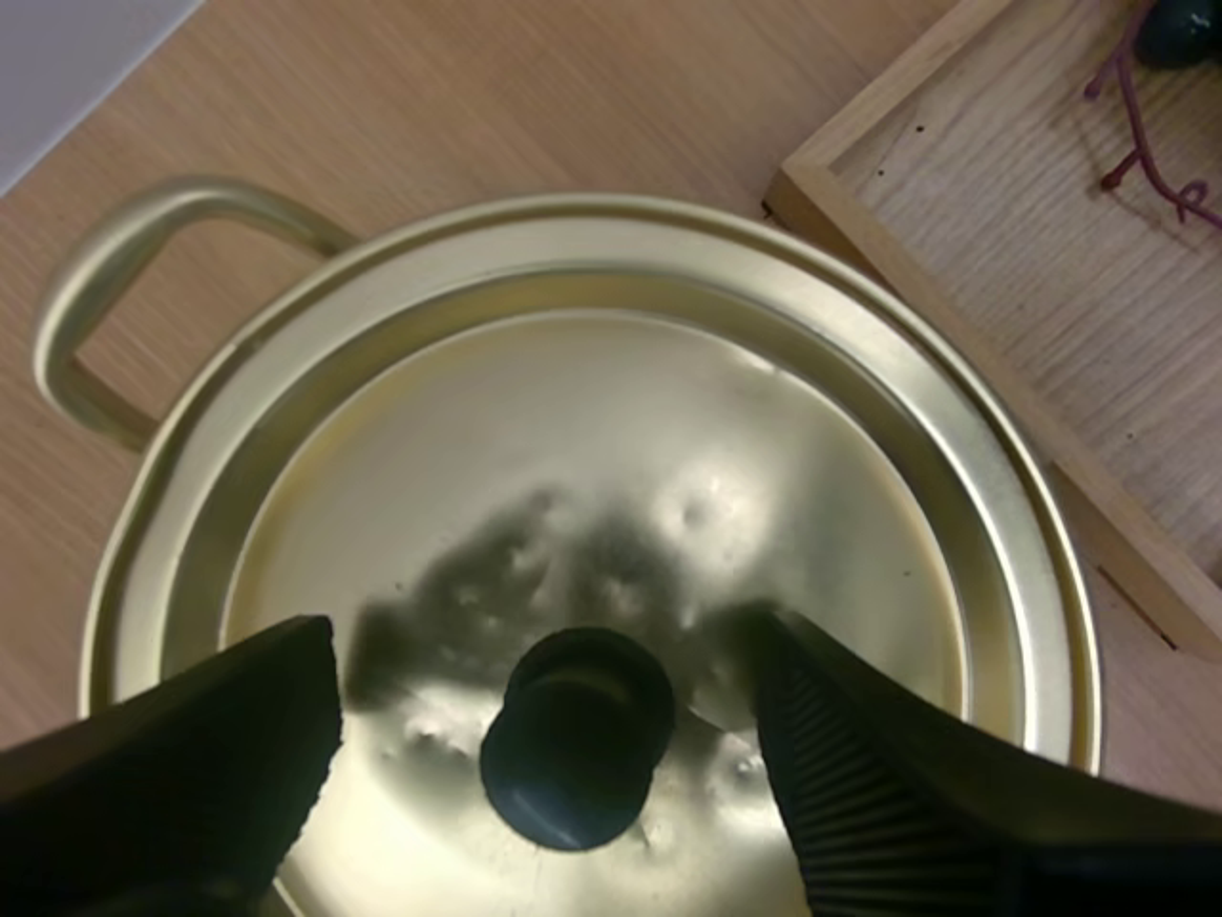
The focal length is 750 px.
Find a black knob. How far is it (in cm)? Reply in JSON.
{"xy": [575, 742], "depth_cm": 9.8}
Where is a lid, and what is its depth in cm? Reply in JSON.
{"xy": [631, 461], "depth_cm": 12.9}
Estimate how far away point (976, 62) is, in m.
0.19
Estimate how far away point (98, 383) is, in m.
0.12
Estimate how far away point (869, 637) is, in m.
0.13
